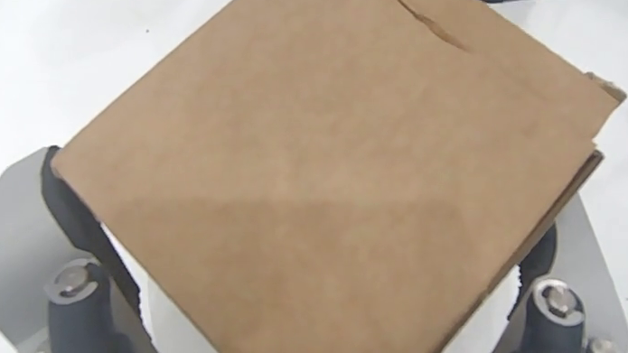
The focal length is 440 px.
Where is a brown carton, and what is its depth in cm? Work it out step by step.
Pixel: (353, 151)
Opposite edges: (189, 317), (500, 17)
Size in the image = sqrt((500 - 189)^2 + (317 - 17)^2) = 432 px
Actual size: about 9.5 cm
Distance from the camera = focal length * actual size / size in the image = 440 * 9.5 / 432 = 9.7 cm
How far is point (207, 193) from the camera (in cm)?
8.7
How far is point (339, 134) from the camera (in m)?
0.093
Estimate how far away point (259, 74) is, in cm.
9.8
